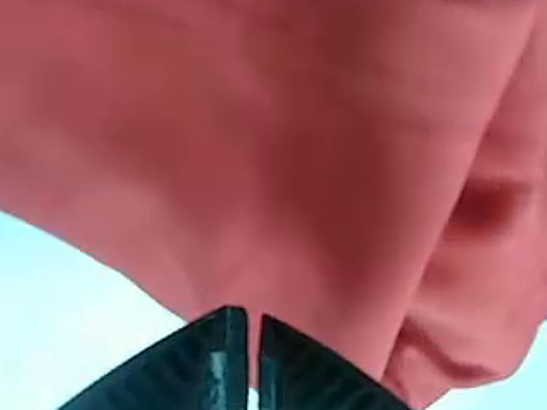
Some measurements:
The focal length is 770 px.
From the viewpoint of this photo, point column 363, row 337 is 14.6cm away.
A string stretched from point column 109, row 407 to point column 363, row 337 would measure 5.7cm.
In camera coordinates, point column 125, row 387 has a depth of 10.9cm.
